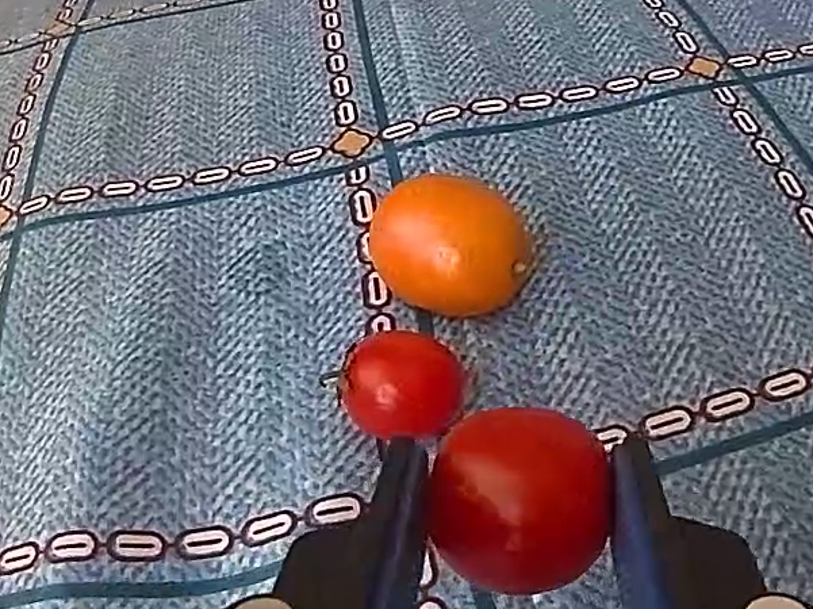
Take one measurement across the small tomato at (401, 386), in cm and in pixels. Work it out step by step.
True span ~ 2.9 cm
Opposite edges: (338, 386), (467, 386)
Apparent span = 467 - 338 = 129 px
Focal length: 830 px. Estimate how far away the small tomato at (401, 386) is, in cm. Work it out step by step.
Depth = focal length * true span / apparent span = 830 * 2.9 / 129 = 18.7 cm
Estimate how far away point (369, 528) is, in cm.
9.8
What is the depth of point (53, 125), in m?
0.279
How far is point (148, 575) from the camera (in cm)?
16.4
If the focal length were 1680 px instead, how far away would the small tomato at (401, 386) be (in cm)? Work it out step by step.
Depth = focal length * true span / apparent span = 1680 * 2.9 / 129 = 37.8 cm
